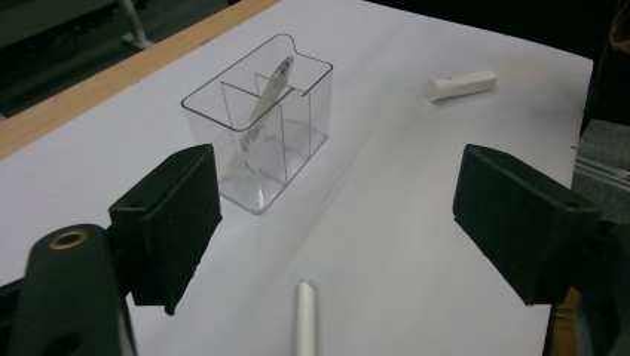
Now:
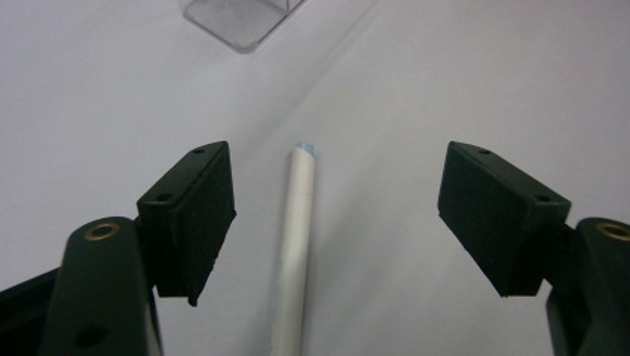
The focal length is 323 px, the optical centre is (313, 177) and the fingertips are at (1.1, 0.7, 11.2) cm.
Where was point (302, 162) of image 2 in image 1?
[305, 293]
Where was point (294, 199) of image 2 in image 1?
[301, 323]
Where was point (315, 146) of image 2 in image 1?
[315, 280]
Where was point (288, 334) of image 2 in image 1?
out of view
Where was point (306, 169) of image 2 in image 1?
[309, 298]
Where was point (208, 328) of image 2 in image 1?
out of view
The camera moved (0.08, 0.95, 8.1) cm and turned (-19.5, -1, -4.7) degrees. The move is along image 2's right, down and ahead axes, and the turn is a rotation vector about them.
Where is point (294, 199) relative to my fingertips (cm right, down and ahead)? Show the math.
In image 1: (301, 323)
Lens distortion: small
Without the rotation = (301, 323) rotated by (19.5, 1, 4.7) degrees = (301, 203)
Disparity in x = 301 - 294 = 7 px, too small to triangulate
Depth: about 15.6 cm
Right of the camera = (x - centre x) * depth / focal length = (294 - 313) * 15.6 / 323 = -0.9 cm
Down from the camera = (y - centre y) * depth / focal length = (199 - 177) * 15.6 / 323 = 1.1 cm
From the fingertips = (right, down, depth) - fingertips = (-0.9, 1.1, 15.6) - (1.1, 0.7, 11.2) = (-2.0, 0.4, 4.4) cm
Between the fingers? no
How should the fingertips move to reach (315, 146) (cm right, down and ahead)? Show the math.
In image 1: (315, 280)
Lens distortion: small
Without the rotation = (315, 280) rotated by (19.5, 1, 4.7) degrees = (317, 167)
Disparity in y = 167 - 146 = 21 px
Pixels from centre = 167 - 177 = -10 px
Depth = (focal length * move down - pixels from centre * move ahead) / disparity = (323 * 0.95 - (-10) * 8.1) / 21 = (306.85 - (-81)) / 21 = 387.85 / 21 = 18.5 cm
Right of the camera = (x - centre x) * depth / focal length = (315 - 313) * 18.5 / 323 = 0.1 cm
Down from the camera = (y - centre y) * depth / focal length = (146 - 177) * 18.5 / 323 = -1.8 cm
From the fingertips = (right, down, depth) - fingertips = (0.1, -1.8, 18.5) - (1.1, 0.7, 11.2) = (-1.0, -2.5, 7.3) cm
Between the fingers? no
